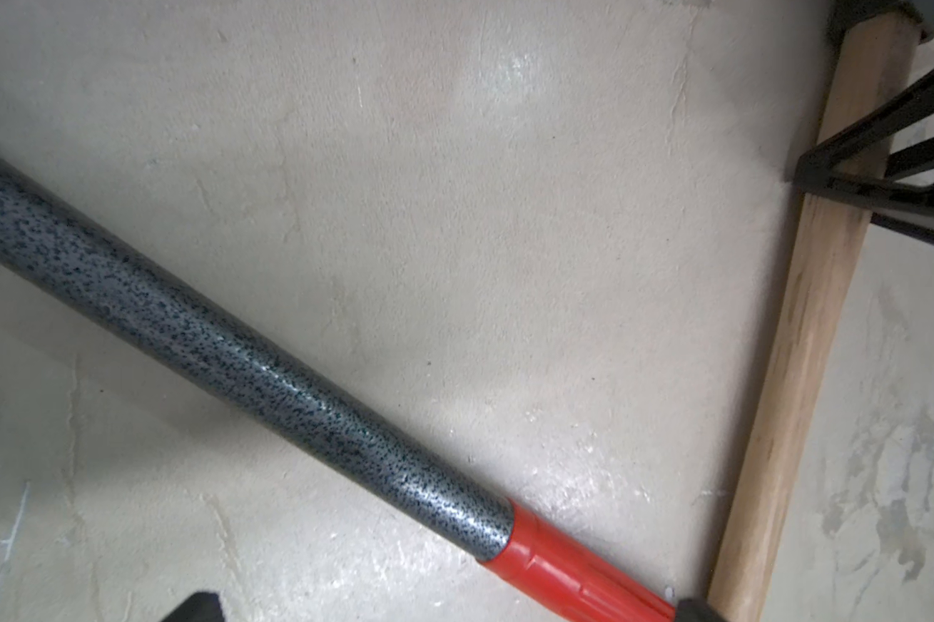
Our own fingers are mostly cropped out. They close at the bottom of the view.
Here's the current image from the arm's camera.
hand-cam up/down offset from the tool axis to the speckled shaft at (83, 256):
up by 5 centimetres
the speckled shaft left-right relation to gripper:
left
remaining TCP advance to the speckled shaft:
6 centimetres
